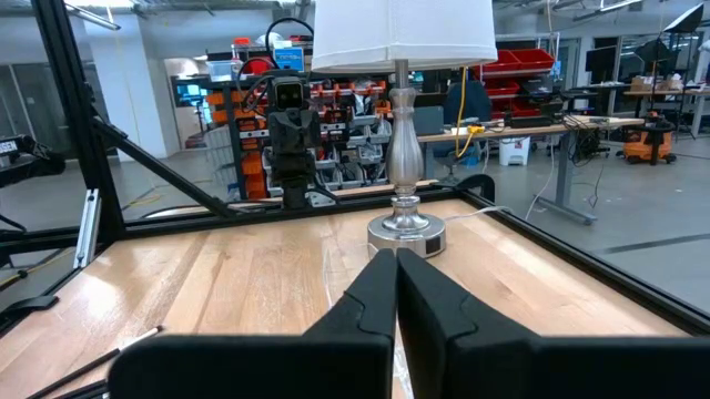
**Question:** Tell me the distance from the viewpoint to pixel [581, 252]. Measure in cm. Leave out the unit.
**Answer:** 48.6

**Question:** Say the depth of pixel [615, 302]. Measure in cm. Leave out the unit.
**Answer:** 40.2

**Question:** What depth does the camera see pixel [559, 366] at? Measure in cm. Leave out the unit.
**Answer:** 3.4

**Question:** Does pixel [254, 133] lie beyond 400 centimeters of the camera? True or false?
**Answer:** False.

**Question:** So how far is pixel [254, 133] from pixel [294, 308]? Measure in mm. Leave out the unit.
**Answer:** 2164

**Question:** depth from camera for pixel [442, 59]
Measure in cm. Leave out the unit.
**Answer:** 43.5

